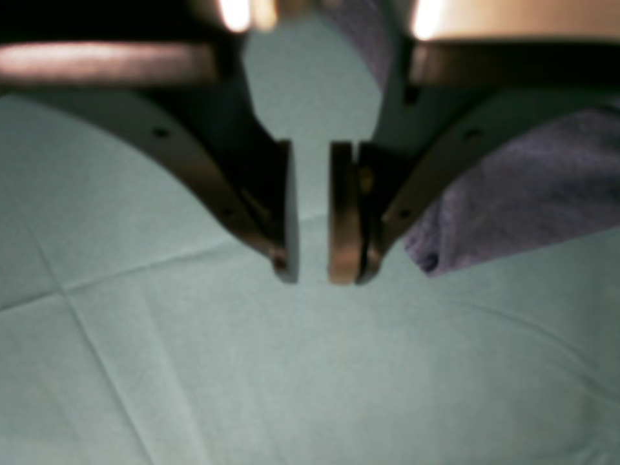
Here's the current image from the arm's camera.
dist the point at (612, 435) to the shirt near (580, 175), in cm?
Somewhere around 21.5 cm.
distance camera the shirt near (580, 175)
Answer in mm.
It's roughly 206 mm from the lens.
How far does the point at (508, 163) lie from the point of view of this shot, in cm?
That's 20.8 cm.
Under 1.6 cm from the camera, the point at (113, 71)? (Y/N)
N
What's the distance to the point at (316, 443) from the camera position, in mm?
The camera is 293 mm from the point at (316, 443).
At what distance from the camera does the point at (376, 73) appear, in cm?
That's 20.5 cm.
